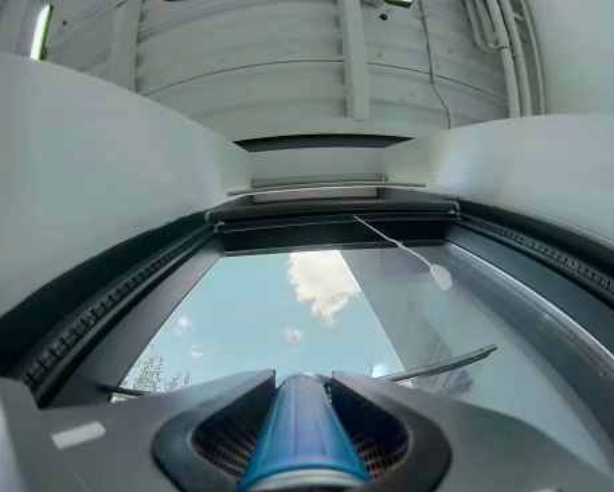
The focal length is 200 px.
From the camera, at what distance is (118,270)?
20.7cm

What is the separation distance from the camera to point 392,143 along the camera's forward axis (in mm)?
1233

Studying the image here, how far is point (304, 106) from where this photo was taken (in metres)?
1.308

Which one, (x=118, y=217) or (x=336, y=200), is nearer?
(x=118, y=217)

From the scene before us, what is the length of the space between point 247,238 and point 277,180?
0.721 m

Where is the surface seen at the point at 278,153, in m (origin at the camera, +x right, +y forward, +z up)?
(-0.158, 1.121, 0.527)

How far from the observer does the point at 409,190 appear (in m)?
0.830

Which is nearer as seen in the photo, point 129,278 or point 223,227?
point 129,278

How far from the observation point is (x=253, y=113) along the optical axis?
130.4 centimetres

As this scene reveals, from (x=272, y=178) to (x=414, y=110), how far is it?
3.952 feet

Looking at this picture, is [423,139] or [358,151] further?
[358,151]

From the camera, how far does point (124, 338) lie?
0.166 metres

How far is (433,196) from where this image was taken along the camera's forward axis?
66.9 cm

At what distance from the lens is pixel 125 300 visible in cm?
18.2

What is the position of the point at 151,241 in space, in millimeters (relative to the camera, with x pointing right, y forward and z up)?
(-257, 288, 14)

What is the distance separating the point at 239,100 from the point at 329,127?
2.245 feet

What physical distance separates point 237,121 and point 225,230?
1.230 meters

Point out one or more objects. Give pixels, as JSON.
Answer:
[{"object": "blade", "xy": [445, 366]}, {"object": "glass", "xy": [300, 307]}, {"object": "blue handle", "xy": [296, 436]}]
